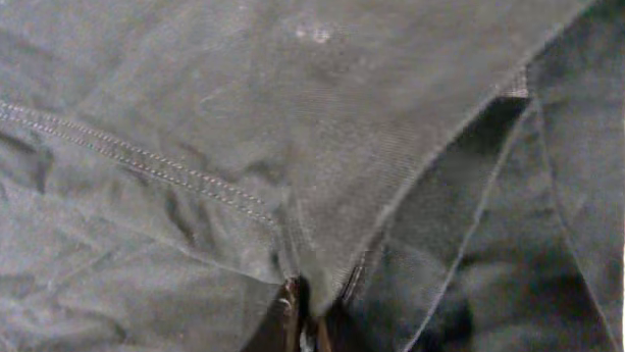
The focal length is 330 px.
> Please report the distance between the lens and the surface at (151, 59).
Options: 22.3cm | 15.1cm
15.1cm
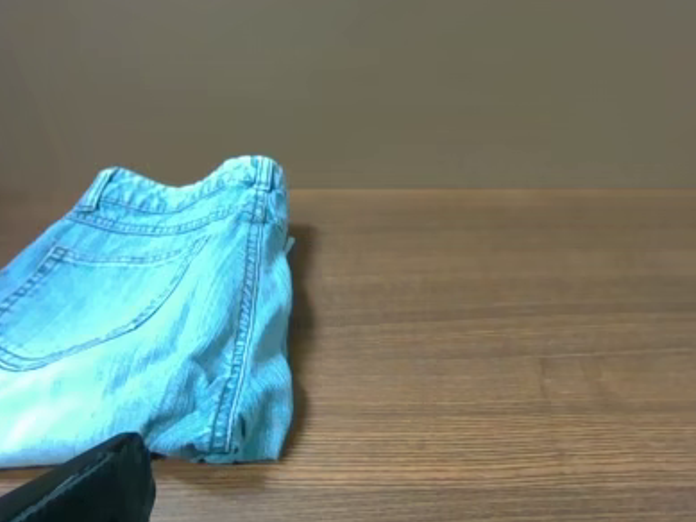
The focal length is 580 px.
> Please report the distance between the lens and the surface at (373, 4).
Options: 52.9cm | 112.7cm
52.9cm
